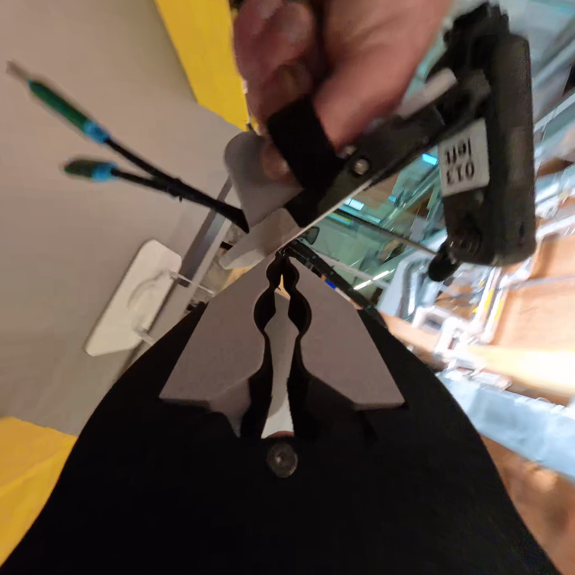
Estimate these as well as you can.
Input: What depth does the camera see the point at (568,255) at?
Output: 2838 mm.
Input: Between the point at (212,278) and the point at (411,53), which is further from where the shot was taken?
Output: The point at (212,278).
Input: Where along the depth axis is the point at (371,116), counting from the camera?
Output: 112 mm.
